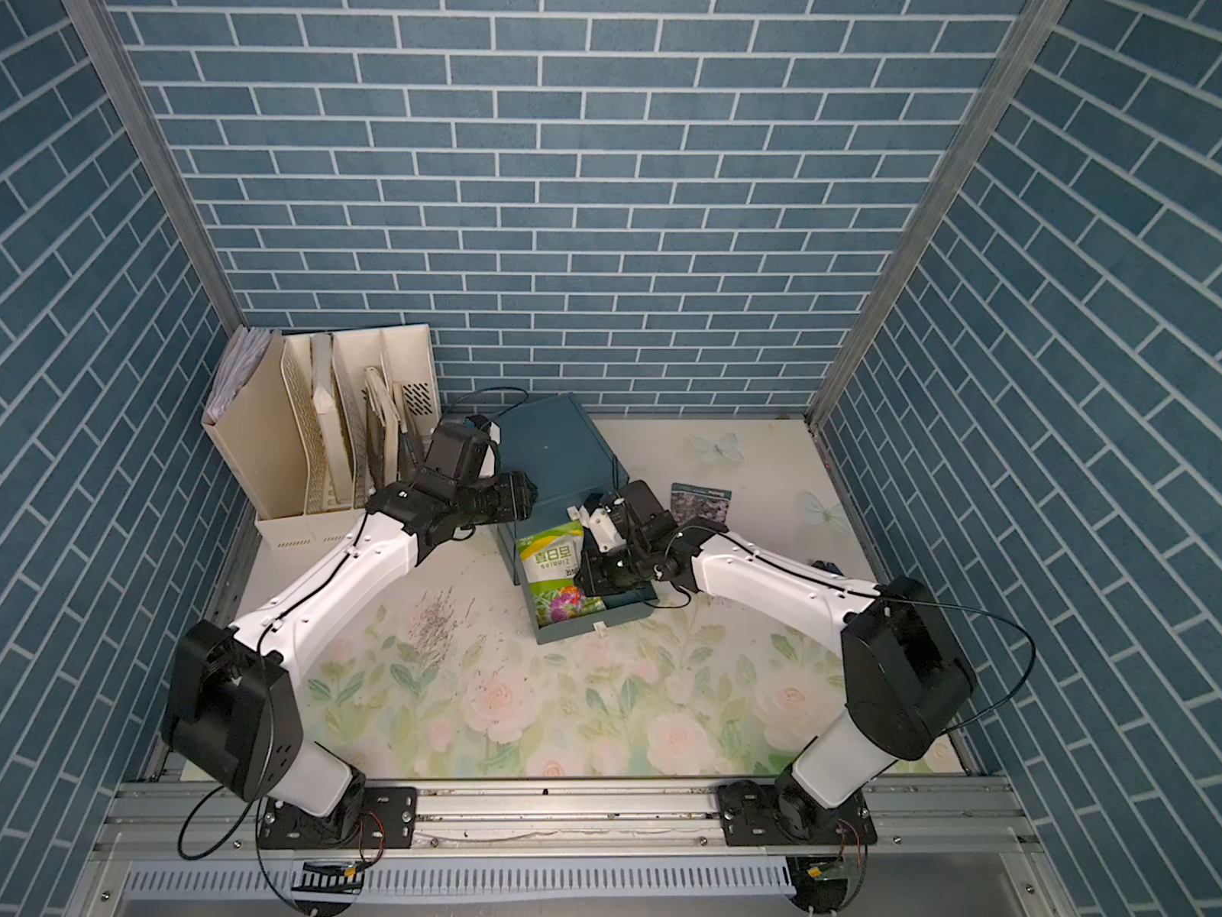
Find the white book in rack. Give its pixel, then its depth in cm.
(325, 396), 88.9 cm
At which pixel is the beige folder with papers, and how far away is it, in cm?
(252, 406), 84.7 cm
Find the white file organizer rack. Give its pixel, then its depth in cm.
(374, 408), 95.9 cm
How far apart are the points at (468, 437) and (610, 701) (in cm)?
49.1
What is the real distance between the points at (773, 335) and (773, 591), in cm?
73.5
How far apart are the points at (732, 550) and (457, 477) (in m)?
0.314
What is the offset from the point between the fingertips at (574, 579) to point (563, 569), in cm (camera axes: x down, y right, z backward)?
-1.4, -1.7, -0.9
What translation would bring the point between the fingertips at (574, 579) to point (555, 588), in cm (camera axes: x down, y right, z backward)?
1.1, -3.0, 0.9
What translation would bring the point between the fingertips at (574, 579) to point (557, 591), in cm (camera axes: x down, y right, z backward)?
1.8, -2.8, 0.6
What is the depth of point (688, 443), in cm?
120.4
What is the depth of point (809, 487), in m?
1.128
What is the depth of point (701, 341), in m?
1.122
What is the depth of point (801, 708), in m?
0.852
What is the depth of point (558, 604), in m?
0.871
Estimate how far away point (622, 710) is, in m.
0.850
